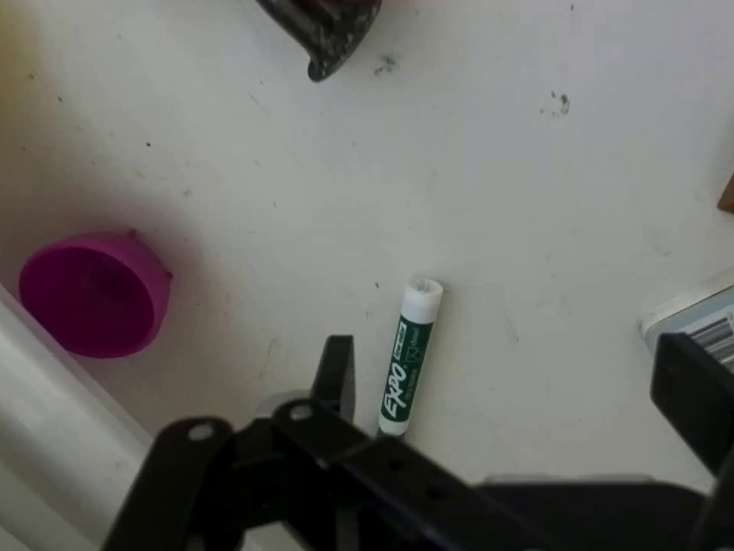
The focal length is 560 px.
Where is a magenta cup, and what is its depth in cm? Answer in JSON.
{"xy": [94, 284], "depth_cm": 27.1}
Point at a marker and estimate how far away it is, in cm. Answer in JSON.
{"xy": [423, 291], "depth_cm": 26.9}
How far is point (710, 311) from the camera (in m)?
0.28
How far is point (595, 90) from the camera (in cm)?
24.0
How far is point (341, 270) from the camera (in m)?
0.28
